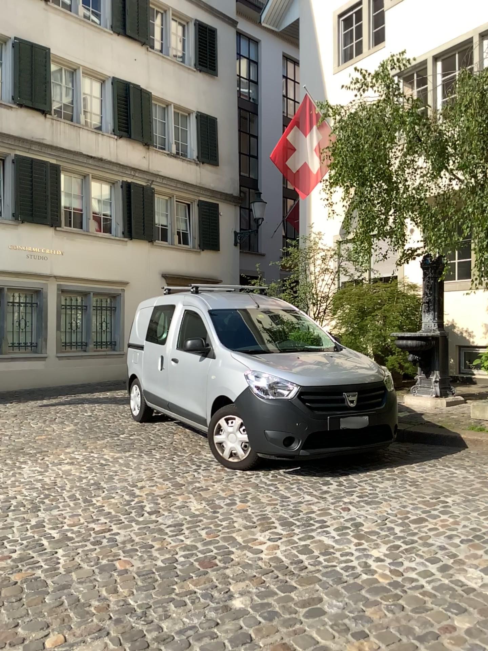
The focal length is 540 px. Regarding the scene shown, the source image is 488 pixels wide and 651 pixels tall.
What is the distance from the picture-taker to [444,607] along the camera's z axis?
2.50 metres

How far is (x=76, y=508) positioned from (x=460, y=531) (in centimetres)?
259

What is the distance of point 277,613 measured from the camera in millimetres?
2508

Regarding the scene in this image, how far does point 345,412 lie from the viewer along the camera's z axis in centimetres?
498

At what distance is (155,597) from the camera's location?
269cm

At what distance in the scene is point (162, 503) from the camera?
4.00 metres

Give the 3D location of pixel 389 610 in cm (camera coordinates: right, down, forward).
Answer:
(66, 132, 250)

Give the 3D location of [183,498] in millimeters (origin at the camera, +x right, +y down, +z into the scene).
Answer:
(-472, 1329, 4113)

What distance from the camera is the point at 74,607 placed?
8.57 ft

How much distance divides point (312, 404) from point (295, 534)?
1.64 m

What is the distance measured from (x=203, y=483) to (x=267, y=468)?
2.27 ft

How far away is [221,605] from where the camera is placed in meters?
2.60

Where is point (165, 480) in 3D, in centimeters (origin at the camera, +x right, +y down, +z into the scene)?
(-67, 132, 455)

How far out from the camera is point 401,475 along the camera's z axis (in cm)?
452

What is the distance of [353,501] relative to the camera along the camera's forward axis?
395 cm
